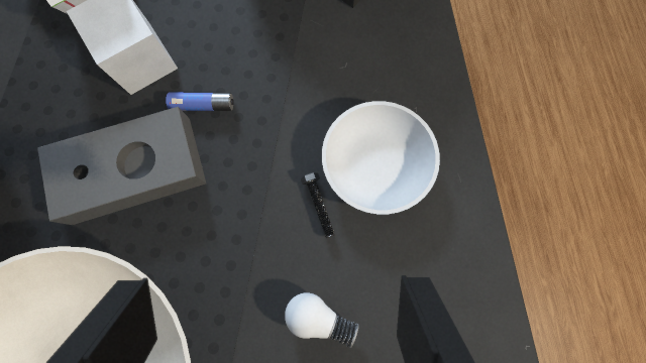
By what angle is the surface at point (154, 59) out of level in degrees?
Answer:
90
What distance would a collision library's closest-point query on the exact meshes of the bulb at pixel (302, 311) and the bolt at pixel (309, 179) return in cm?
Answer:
4.1
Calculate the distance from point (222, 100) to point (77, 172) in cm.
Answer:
11.8
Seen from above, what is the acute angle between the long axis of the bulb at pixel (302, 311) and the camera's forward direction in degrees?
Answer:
67
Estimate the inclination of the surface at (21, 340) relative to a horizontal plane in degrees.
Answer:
29
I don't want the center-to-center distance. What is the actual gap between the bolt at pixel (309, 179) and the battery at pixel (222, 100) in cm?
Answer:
7.9
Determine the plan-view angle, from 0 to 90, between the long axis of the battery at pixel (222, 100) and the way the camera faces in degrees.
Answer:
89
